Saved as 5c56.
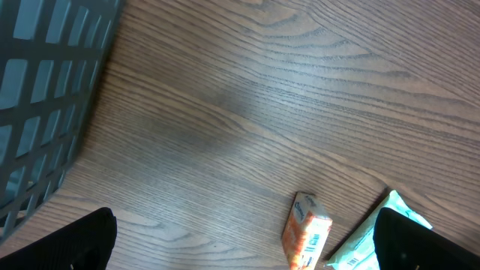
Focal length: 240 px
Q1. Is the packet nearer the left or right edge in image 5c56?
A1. Right

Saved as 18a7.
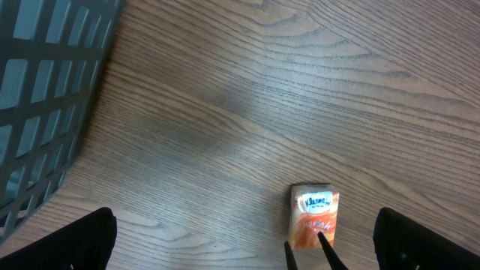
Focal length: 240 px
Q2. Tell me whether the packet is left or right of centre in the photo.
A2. Right

